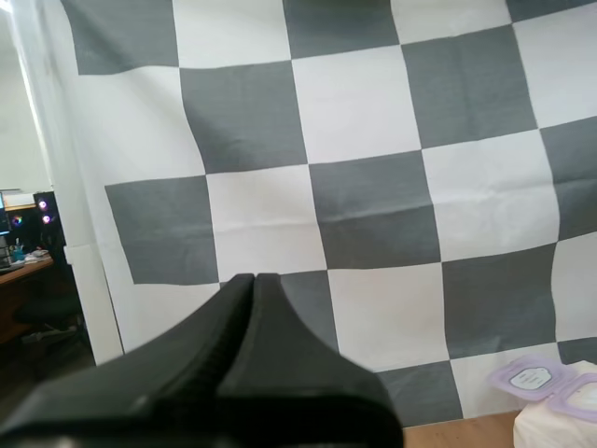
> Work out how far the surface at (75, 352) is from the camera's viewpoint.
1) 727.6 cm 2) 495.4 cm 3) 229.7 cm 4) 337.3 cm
3
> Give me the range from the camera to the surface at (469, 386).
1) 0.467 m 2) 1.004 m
1
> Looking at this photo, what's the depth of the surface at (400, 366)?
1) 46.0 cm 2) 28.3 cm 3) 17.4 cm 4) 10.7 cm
1
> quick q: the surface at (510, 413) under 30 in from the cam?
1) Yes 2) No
1
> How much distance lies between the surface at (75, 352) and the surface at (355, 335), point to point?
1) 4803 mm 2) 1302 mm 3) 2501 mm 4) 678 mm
3
